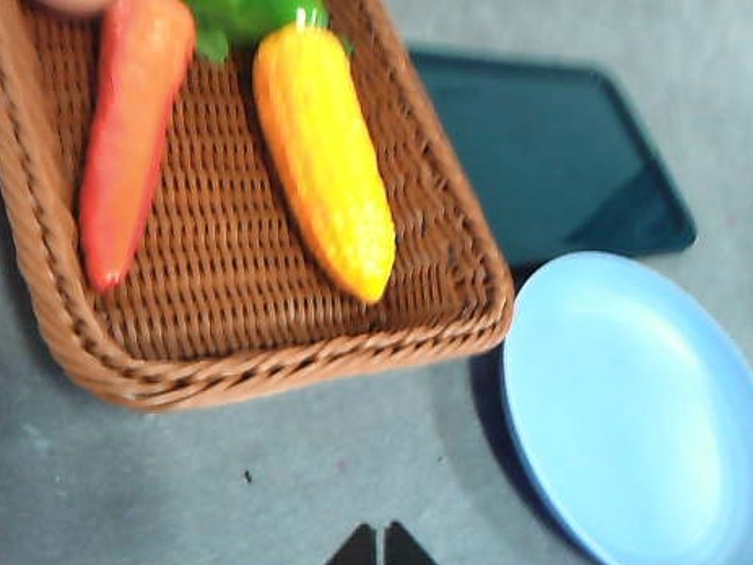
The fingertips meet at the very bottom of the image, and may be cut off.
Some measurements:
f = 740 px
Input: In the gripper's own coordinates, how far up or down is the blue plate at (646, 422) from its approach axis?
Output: 114mm down.
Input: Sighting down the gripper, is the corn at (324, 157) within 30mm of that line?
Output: No.
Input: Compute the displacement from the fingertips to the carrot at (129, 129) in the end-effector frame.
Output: 103mm left, then 55mm up, then 209mm forward.
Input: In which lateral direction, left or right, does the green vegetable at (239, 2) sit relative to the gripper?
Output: Left.
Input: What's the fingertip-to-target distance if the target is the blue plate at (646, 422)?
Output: 352mm.
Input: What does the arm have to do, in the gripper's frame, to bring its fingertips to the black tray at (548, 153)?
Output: 112mm right, then 30mm up, then 414mm forward.
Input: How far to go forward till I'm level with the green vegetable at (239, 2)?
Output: 294mm.
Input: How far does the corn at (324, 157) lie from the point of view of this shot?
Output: 333mm.
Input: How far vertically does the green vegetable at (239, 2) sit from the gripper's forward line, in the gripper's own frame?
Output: 110mm up.
